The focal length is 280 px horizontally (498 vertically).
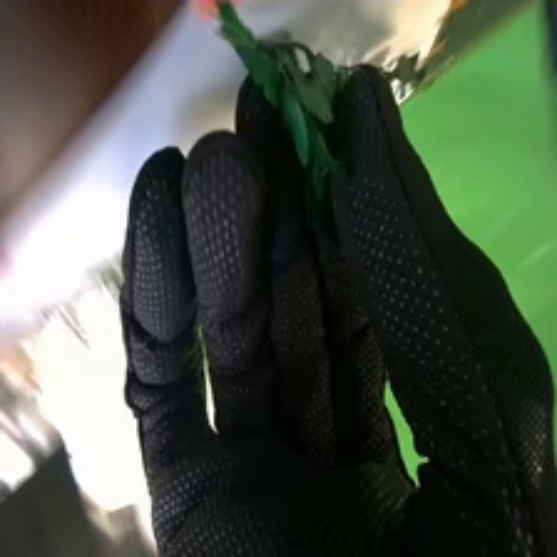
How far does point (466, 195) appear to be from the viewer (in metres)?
1.10

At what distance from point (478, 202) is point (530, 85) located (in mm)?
270

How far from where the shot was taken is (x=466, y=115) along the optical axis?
3.520 ft

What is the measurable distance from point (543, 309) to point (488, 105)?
0.50m

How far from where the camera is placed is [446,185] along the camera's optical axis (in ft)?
3.68

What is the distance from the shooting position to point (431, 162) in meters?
1.13

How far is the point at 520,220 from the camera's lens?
3.497 ft

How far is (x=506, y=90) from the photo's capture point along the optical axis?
1.03 metres

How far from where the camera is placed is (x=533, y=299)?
108.8cm

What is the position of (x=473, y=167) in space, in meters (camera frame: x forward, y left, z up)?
(1.087, -0.751, 0.239)

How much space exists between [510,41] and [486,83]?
10.0 cm

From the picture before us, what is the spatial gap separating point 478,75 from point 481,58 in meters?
0.03

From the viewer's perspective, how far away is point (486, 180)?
1.08 metres

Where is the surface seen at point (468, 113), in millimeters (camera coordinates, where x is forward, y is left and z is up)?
(1069, -720, 353)

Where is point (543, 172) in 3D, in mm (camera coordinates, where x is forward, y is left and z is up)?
(1027, -966, 215)

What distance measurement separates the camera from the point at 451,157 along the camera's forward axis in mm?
1104
